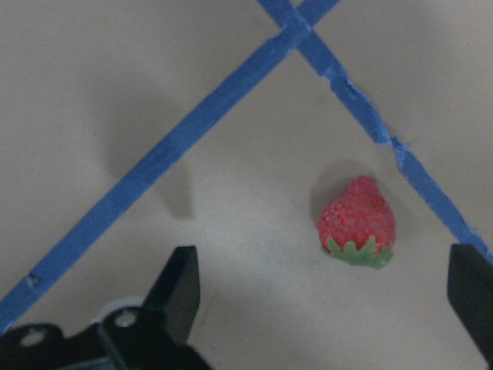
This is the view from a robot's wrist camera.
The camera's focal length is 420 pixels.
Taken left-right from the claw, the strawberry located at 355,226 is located 1.3 centimetres right.
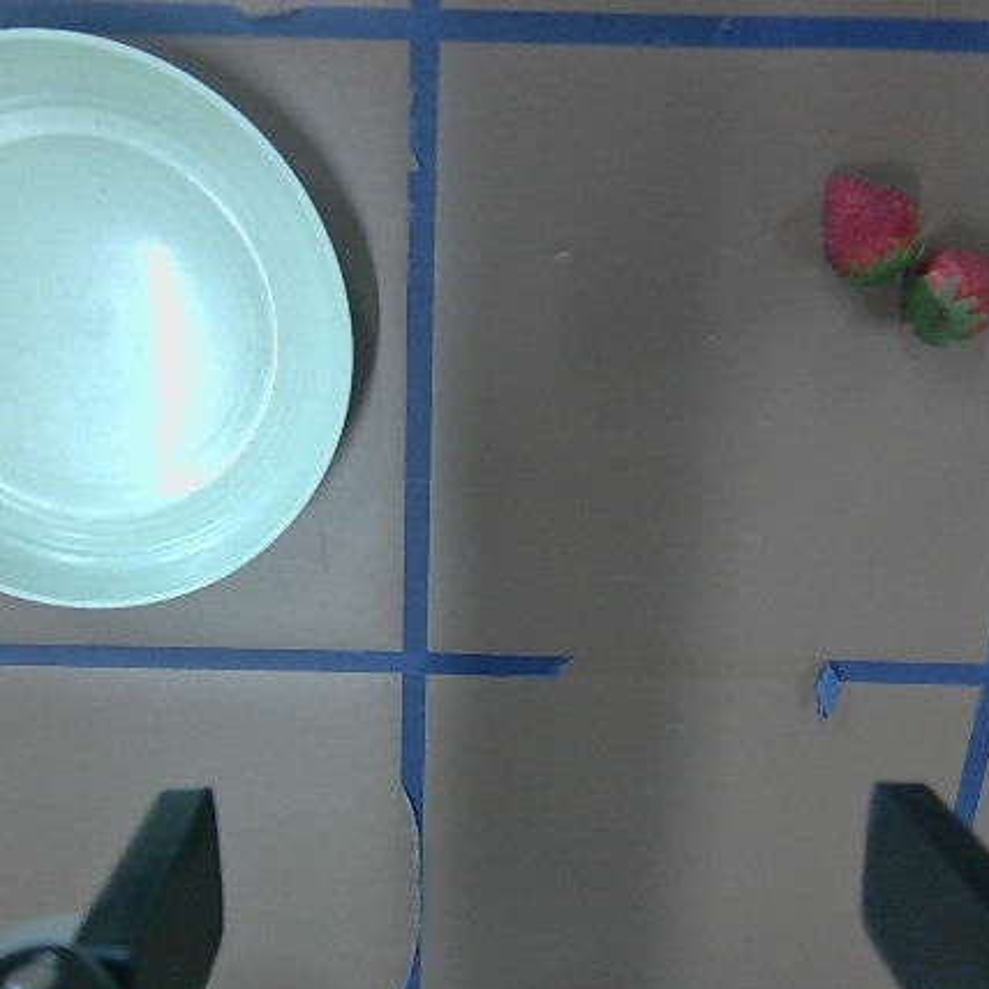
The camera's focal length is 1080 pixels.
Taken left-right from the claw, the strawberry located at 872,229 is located 12.0 centimetres right.
